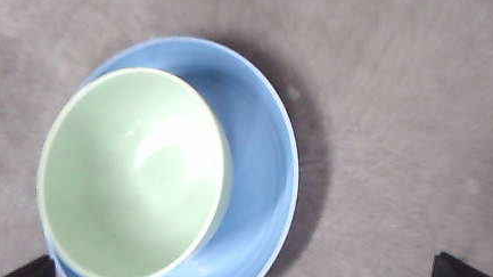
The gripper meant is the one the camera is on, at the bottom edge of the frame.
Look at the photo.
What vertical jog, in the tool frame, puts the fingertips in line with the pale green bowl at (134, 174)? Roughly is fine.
down 0.08 meters
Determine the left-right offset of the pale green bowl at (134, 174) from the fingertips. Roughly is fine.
left 0.08 meters
